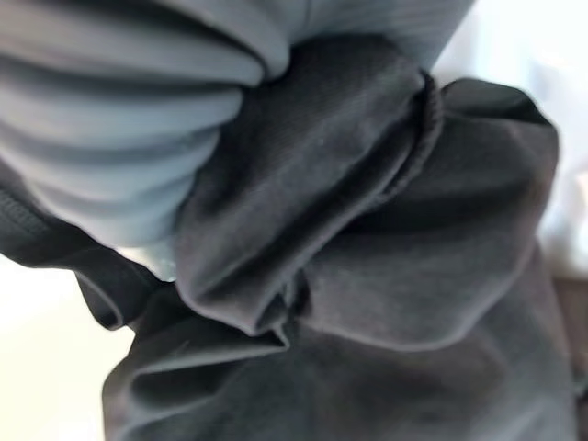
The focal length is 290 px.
Using depth, how far is the point at [293, 385] from the point at [387, 95]? In cm, please. Number only.
9.5
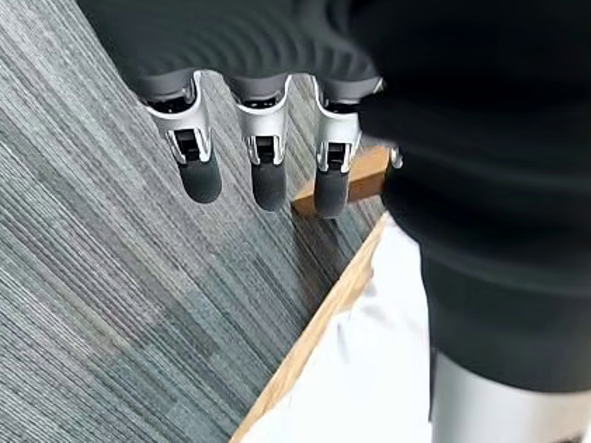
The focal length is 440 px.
Using depth, how far is the point at [330, 138] from the point at [324, 431]? In cm, please. Number only.
18.4
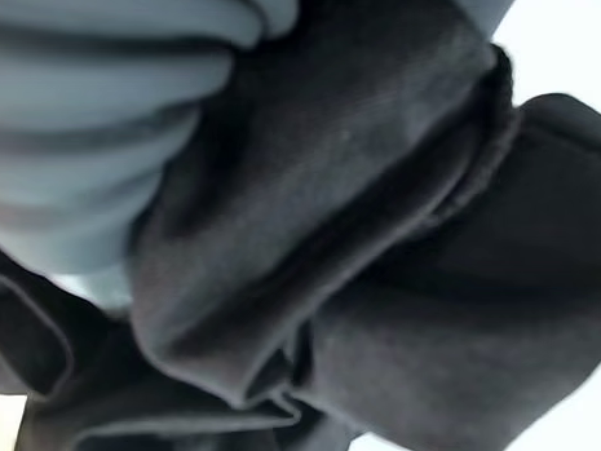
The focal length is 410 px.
Using depth, how far is the point at [537, 97] from the point at [339, 154]? In cm, please. Number only.
4.3
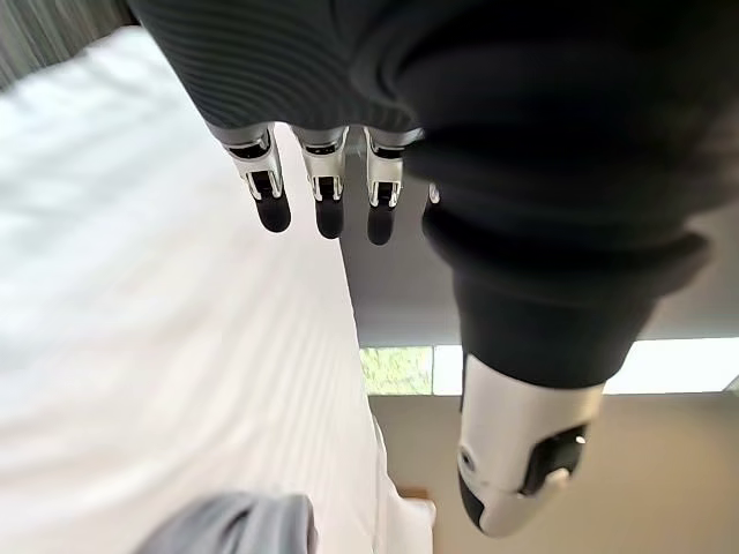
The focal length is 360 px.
Using depth, how far is the point at [198, 61] from the point at [410, 23]? In cm, please. Number only.
4.5
